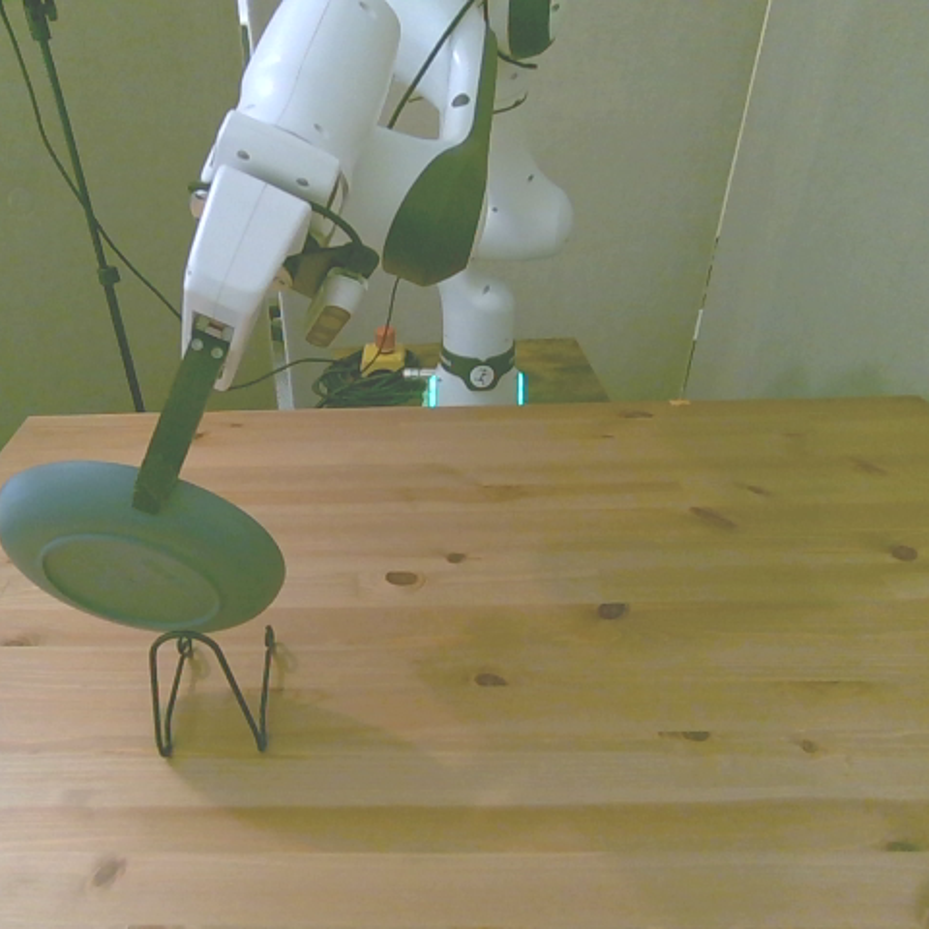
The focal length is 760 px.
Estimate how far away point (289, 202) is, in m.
0.372
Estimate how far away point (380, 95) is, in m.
0.474
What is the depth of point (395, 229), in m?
0.521
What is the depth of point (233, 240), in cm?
35.7
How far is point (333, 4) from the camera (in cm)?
44.8
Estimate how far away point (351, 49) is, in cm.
44.7
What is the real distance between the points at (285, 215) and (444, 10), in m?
0.348
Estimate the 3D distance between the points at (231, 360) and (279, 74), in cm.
16.8
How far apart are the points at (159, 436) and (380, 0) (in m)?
0.301
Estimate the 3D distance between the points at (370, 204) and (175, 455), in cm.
22.5
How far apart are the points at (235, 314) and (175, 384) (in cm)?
6.8
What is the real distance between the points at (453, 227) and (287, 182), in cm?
16.1
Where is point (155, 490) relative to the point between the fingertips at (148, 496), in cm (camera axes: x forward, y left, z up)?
-0.6, -0.6, 0.4
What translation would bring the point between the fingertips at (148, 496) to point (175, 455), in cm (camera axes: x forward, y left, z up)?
-0.5, -1.7, 2.3
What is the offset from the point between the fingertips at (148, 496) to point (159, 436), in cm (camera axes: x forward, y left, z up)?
-0.7, -0.9, 3.4
